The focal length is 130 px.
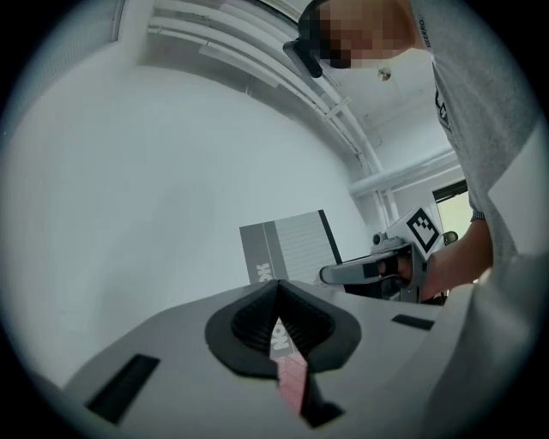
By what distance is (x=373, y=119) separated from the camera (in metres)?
1.552

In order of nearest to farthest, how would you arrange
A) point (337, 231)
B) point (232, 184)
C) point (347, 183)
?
point (232, 184) → point (337, 231) → point (347, 183)

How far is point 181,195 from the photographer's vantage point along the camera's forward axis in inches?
19.64

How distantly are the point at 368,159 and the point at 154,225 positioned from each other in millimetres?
2432

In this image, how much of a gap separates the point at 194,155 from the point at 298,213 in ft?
2.435

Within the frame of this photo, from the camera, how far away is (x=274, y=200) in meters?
0.813

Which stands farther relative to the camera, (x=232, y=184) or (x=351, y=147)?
(x=351, y=147)

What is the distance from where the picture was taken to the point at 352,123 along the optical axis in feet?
4.283

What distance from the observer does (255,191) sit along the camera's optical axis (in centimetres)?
74.8

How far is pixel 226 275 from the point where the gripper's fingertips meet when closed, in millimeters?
497

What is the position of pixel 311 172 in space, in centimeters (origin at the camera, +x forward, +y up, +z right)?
(117.9, 41.9, 34.9)

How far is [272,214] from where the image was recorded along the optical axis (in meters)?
0.770

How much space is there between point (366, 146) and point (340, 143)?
1.885 feet

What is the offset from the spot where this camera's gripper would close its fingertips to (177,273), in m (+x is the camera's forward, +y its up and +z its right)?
(0.287, -0.164, -0.378)

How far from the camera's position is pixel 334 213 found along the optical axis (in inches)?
48.09

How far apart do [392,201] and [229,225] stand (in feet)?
6.581

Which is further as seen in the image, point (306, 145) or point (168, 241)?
point (306, 145)

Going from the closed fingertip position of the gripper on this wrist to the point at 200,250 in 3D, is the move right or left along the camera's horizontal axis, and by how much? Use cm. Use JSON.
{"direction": "left", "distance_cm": 31.6}

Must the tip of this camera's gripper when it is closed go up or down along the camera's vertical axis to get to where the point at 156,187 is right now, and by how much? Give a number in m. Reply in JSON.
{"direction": "up", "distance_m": 0.180}

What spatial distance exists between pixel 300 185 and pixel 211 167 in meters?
0.676

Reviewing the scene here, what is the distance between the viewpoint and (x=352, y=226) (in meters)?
1.385

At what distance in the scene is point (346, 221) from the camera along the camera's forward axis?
4.354 ft

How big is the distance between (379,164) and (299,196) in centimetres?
148.8

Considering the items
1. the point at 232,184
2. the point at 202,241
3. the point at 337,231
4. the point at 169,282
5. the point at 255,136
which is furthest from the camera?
the point at 337,231

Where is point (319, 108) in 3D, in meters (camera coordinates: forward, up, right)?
(1.259, 1.316, 0.537)

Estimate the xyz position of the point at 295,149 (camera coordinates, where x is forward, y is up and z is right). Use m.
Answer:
(1.144, 0.637, 0.192)
